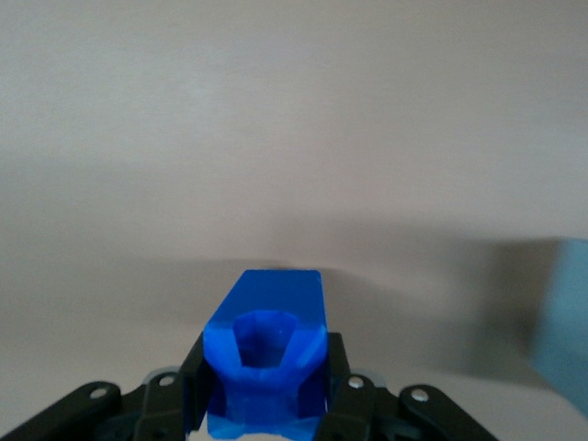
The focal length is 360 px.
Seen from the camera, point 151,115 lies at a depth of 0.22 m.
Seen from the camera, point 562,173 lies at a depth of 0.22 m.
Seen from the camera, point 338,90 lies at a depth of 0.22 m.
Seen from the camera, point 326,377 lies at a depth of 0.13 m.
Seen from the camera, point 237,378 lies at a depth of 0.12 m.
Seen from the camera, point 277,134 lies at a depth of 0.22 m.
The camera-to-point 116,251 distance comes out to 0.24 m.
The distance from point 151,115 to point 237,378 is 0.17 m.
